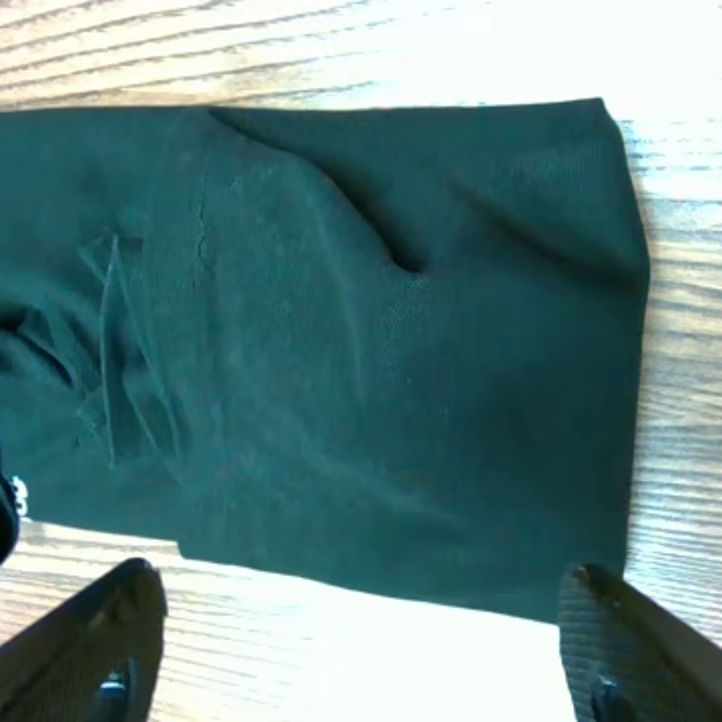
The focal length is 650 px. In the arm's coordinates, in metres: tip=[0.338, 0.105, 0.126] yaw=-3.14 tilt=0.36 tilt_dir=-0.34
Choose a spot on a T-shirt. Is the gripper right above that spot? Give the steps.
T-shirt: at (237, 331)
Going straight down, the gripper lands at: (485, 365)
Gap right in the picture ≈ -0.083 m
Gap up in the picture ≈ 0.003 m
Picture right, in the arm's axes = (cos(yaw), sin(yaw)) = (cos(-3.14), sin(-3.14)) = (-1.000, -0.002)
Picture up, in the arm's axes = (-sin(yaw), cos(yaw)) = (0.002, -1.000)
Move = gap right × picture right + gap up × picture up = -0.083 × (-1.000, -0.002) + 0.003 × (0.002, -1.000) = (0.083, -0.003) m
Goal = tip + move = (0.338, 0.105) + (0.083, -0.003) = (0.421, 0.102) m
Distance to move = √(0.083² + (-0.003)²) = 0.083 m
Lined up (within 0.02 m)? 0.083 ≥ 0.02, so no
